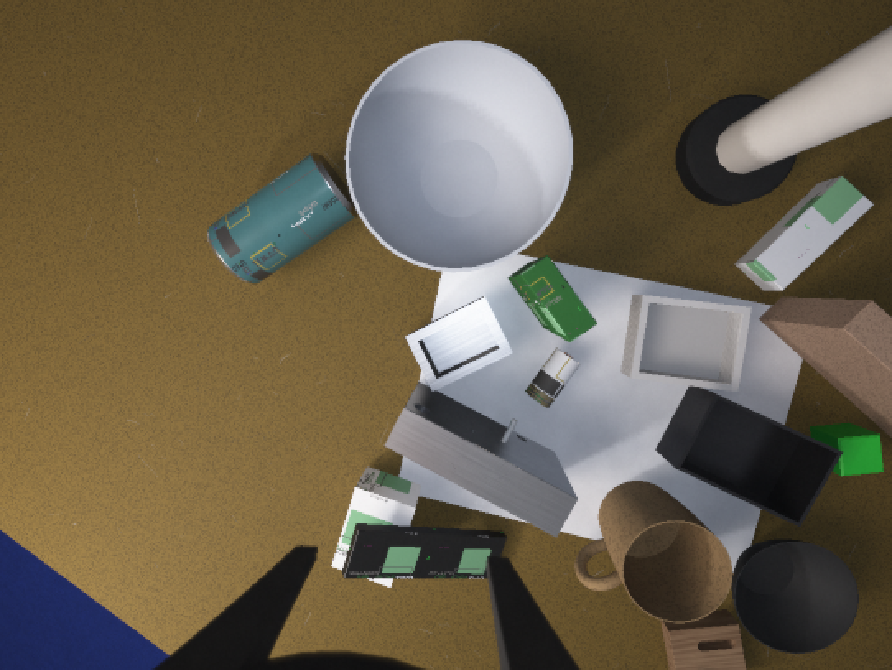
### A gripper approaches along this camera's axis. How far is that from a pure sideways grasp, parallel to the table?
83 deg

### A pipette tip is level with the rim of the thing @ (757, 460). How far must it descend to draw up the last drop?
0.039 meters

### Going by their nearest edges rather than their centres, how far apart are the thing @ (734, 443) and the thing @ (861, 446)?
0.006 meters

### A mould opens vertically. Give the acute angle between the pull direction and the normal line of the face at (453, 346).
0 deg

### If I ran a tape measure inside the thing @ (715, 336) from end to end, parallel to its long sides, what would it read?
0.078 meters

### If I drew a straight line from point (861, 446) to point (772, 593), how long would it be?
0.160 meters

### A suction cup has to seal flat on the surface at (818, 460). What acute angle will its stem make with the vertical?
90 deg

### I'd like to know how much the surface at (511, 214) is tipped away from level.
44 deg

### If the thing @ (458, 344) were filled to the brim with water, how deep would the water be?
0.027 meters

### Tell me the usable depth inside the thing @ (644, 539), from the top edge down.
0.074 meters

